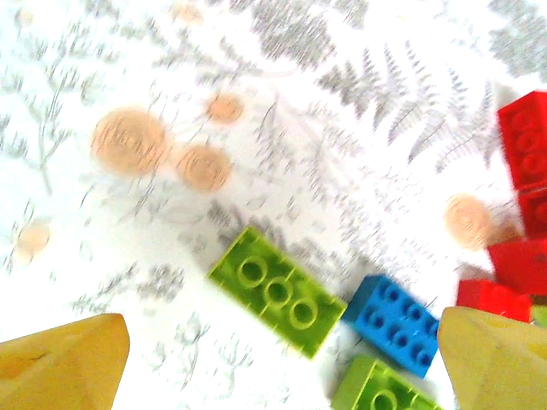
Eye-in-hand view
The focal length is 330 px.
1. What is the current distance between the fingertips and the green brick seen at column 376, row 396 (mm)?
100 mm
